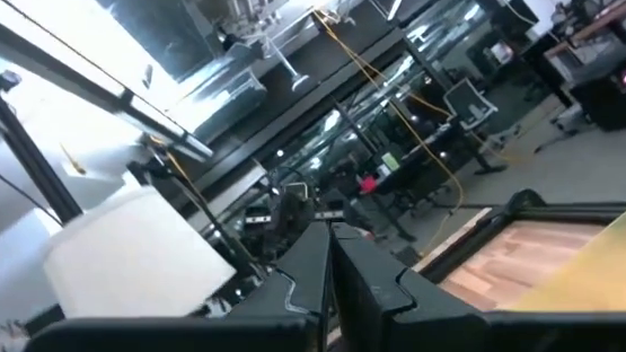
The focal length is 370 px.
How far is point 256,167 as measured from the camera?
5.089m

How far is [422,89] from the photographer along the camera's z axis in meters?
5.146

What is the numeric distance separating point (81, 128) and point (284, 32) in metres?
2.546

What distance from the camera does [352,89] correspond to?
5.168m

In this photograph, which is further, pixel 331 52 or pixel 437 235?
pixel 331 52

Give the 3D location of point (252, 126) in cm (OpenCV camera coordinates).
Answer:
(-85.1, -68.4, 511.0)

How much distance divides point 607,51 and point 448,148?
80.39 inches

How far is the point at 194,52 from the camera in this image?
125.38 inches

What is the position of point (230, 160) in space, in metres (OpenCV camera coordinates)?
(-1.144, -0.212, 5.071)

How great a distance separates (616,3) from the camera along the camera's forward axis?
9.796ft

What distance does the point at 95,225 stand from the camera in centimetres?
50.9

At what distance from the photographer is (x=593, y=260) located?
1.319ft

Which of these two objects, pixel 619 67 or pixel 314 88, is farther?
pixel 314 88

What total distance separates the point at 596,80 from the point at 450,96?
215.9 cm

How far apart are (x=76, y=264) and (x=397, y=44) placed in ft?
17.398

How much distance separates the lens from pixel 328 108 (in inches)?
202.91

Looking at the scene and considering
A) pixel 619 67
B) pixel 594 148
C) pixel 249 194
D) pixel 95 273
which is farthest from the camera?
pixel 249 194

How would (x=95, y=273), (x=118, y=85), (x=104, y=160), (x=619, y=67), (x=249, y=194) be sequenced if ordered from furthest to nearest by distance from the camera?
(x=249, y=194) > (x=104, y=160) > (x=619, y=67) > (x=118, y=85) > (x=95, y=273)

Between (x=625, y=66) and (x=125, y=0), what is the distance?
3.676 metres

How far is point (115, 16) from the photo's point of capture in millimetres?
2300

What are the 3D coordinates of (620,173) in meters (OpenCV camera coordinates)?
(2.090, -0.018, 2.545)

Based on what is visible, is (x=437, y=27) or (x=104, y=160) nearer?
(x=104, y=160)

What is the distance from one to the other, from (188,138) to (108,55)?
1.057 meters
